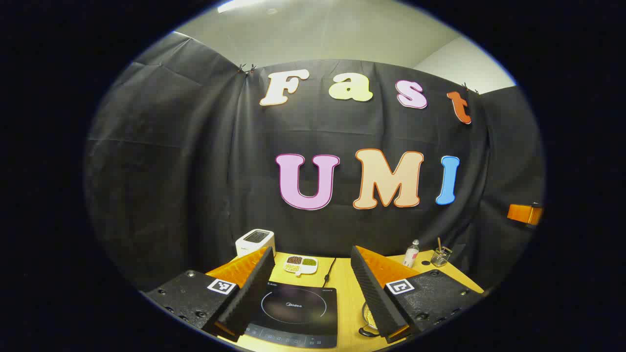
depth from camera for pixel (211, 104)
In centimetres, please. ~68.3 cm
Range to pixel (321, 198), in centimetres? ~73.1 cm
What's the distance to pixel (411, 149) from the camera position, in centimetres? ~65.5 cm
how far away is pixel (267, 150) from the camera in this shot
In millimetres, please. ~786 mm
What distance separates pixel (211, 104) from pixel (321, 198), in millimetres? ~896 mm
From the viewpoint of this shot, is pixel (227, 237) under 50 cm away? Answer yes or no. No
